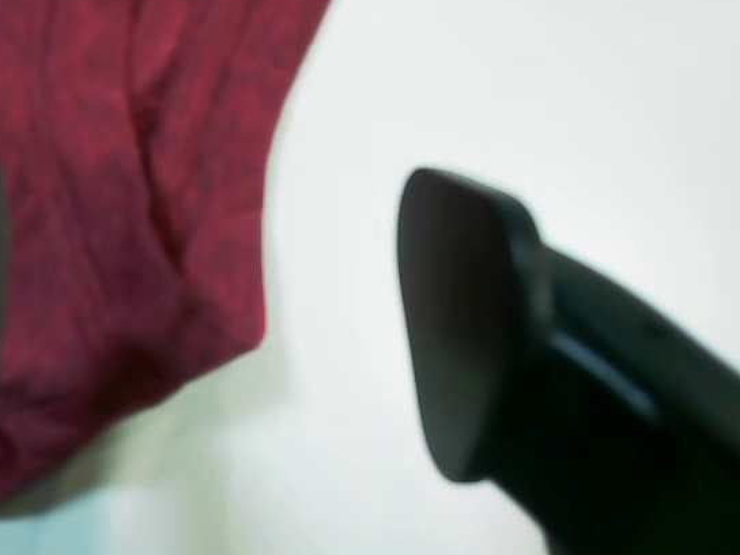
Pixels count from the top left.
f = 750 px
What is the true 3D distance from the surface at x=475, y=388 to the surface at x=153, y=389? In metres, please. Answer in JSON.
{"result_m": 0.085}
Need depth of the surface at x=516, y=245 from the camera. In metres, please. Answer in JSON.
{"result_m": 0.079}
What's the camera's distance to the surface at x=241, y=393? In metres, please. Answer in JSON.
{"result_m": 0.172}
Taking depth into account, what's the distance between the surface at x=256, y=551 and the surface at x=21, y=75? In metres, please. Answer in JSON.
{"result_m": 0.121}
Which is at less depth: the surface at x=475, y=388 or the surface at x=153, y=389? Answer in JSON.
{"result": "surface at x=475, y=388"}
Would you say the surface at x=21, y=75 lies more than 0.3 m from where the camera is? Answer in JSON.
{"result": false}
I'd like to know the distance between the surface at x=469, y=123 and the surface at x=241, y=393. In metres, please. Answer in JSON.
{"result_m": 0.089}
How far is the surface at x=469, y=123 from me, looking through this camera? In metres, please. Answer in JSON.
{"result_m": 0.197}
